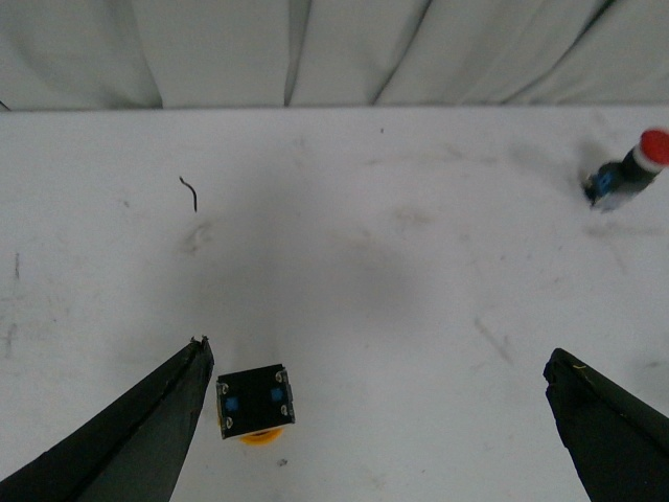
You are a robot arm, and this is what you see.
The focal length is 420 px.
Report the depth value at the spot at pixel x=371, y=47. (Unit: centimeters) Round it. Approx. 32 centimeters.
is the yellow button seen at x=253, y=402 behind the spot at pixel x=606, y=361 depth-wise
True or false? False.
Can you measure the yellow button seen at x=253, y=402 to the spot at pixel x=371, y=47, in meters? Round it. Approx. 0.27 meters.
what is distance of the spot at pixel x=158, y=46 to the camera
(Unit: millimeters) Approx. 284 millimeters.
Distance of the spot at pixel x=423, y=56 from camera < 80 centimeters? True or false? True.
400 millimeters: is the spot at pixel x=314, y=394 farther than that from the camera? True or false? False.
